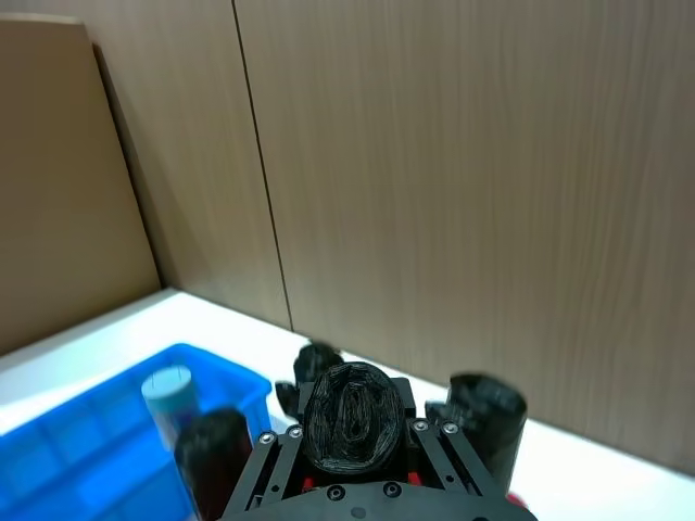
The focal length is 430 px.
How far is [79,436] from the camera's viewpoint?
1.473ft

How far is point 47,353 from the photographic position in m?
0.708

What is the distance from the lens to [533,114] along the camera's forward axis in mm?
346

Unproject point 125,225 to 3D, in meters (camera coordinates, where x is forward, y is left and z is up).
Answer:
(0.842, 0.436, 0.071)

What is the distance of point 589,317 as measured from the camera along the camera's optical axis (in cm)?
37.1

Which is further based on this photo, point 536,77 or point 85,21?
point 85,21

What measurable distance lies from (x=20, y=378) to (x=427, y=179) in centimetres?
67.2

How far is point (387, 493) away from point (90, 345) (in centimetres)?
75.5

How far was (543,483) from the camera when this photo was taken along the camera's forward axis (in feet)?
1.231

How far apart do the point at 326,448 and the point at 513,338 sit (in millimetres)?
342

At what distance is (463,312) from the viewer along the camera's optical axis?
453 mm

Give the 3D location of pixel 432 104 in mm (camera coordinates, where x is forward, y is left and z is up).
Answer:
(400, -82, 147)

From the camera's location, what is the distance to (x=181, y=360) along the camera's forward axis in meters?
0.523

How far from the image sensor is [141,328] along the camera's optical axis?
75.3 cm

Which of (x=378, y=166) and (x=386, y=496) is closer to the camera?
(x=386, y=496)

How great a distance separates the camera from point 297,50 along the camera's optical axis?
1.582 ft

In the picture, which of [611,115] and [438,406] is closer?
[438,406]

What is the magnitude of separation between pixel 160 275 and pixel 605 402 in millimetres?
831

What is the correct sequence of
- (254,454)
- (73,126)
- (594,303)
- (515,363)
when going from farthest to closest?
(73,126)
(515,363)
(594,303)
(254,454)

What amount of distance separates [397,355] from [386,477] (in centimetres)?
41.6

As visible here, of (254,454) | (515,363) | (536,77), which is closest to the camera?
(254,454)

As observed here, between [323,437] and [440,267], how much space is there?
34.1 cm

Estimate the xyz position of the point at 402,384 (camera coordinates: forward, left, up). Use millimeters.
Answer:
(152, -20, -44)
